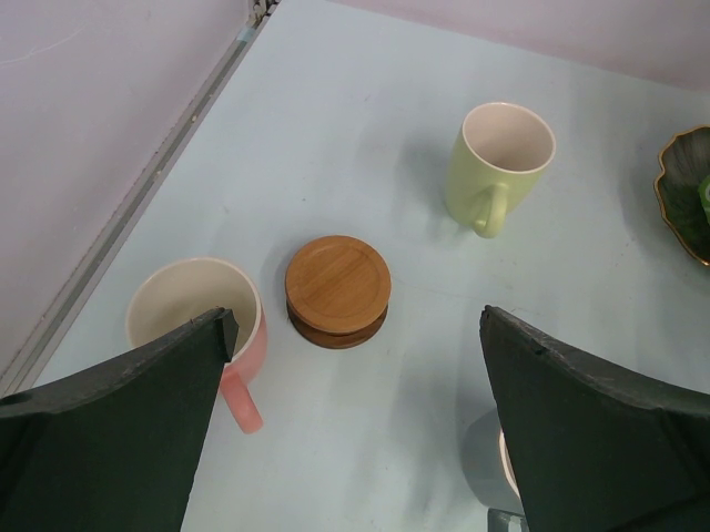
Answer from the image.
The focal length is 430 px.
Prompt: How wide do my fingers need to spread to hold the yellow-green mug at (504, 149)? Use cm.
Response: 8 centimetres

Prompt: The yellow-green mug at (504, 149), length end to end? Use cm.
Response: 12 centimetres

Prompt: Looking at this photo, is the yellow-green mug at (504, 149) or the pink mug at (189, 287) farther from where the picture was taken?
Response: the yellow-green mug

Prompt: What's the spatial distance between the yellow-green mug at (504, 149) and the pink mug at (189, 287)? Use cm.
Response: 31 centimetres

